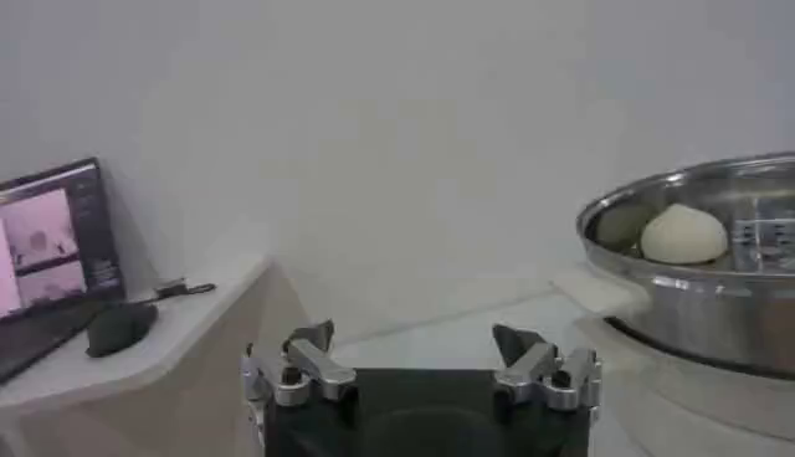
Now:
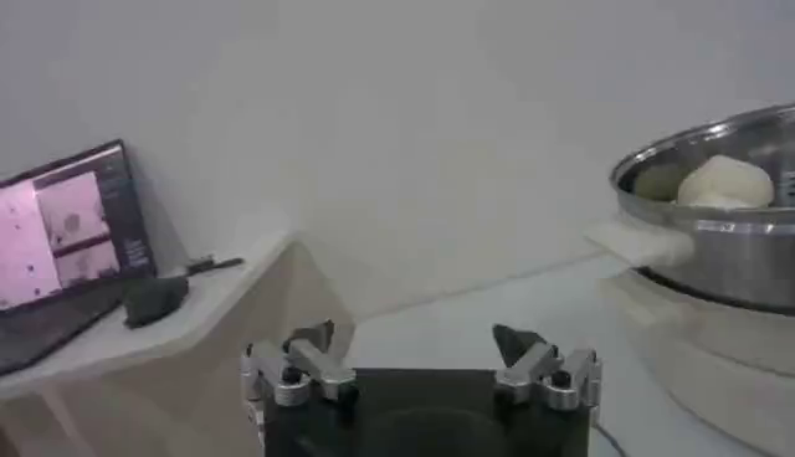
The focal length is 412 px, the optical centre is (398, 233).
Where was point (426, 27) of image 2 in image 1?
[407, 63]
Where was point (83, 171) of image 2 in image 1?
[53, 189]
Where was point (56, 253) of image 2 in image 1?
[19, 272]
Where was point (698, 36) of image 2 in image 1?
[663, 85]
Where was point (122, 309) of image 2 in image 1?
[83, 338]
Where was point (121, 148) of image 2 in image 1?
[95, 166]
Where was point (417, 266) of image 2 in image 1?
[393, 294]
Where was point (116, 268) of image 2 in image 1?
[82, 289]
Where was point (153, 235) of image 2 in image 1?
[124, 255]
